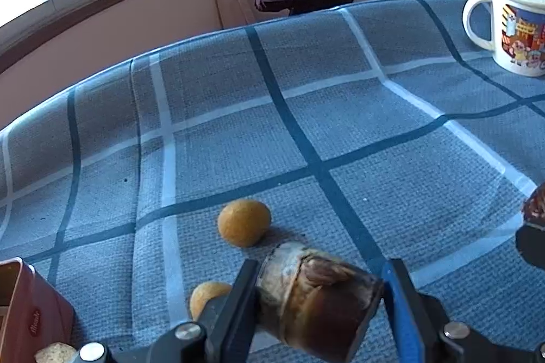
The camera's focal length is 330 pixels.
1. From the camera's view, which side of the cartoon mug at 529,9 faces away from the small yellow fruit at 243,223, right or left, so a sideways reach there won't hit the small yellow fruit at 243,223?
right
2. To tow the cartoon mug at 529,9 farther from the small yellow fruit at 243,223, which way should the robot drag it, right or left?
right
